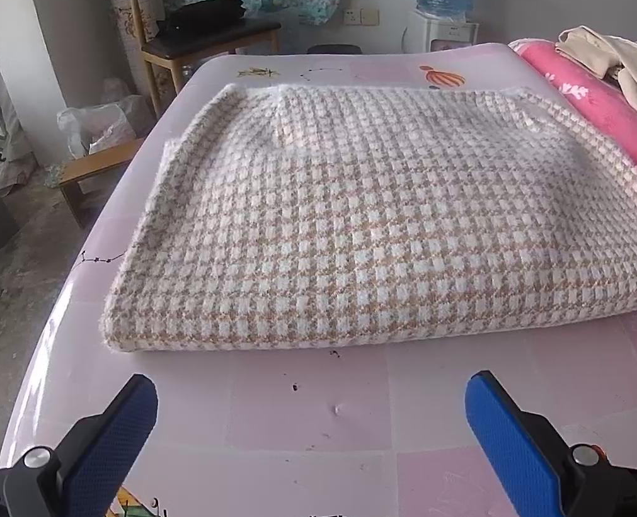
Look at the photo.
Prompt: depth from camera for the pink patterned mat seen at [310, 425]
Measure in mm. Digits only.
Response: 201

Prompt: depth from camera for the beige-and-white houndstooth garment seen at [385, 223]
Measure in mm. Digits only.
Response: 233

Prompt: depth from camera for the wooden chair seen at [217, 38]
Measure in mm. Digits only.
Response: 993

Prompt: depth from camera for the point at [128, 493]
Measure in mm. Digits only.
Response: 174

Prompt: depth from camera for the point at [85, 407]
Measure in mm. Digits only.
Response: 208

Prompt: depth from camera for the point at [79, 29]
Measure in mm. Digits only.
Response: 1121

